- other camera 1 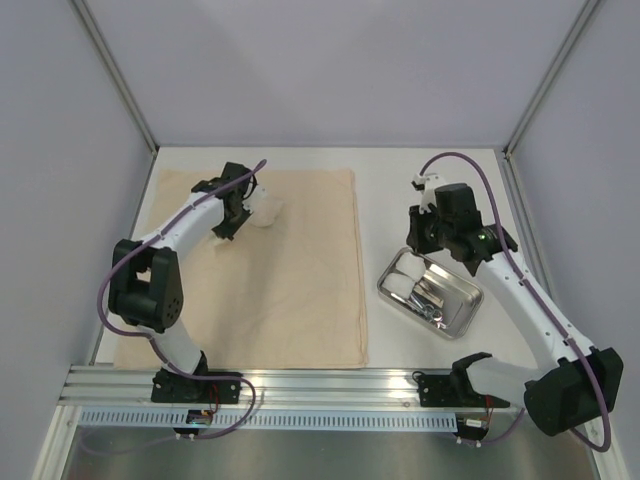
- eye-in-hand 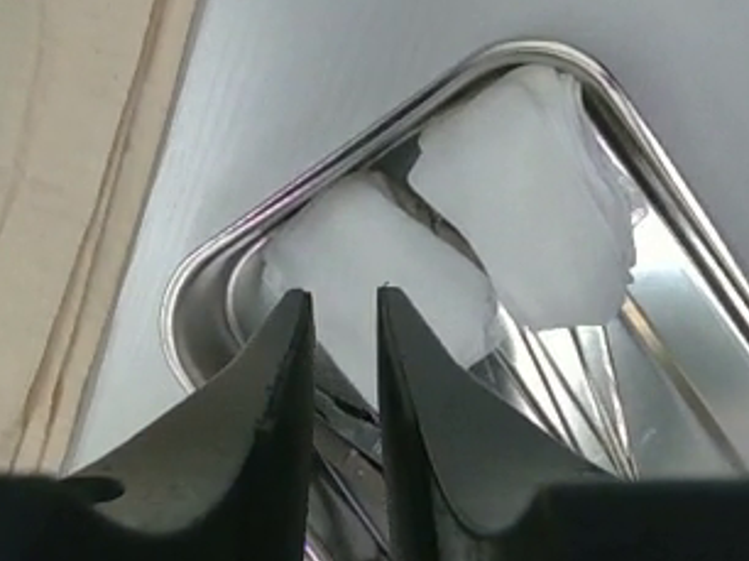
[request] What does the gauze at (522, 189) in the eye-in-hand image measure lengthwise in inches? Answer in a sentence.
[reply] I make the gauze at (522, 189) in the eye-in-hand image about 3.0 inches.
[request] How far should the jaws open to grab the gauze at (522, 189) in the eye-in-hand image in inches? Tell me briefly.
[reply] Around 2.0 inches across.
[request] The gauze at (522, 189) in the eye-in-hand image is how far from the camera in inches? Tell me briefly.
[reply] 11.0 inches from the camera.
